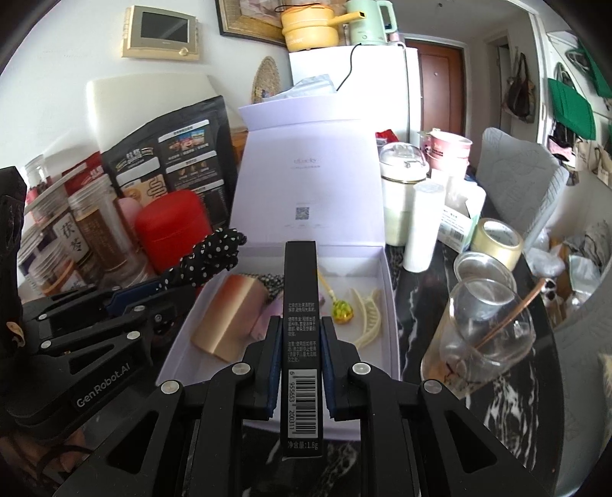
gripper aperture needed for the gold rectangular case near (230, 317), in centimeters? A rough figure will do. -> 6 centimetres
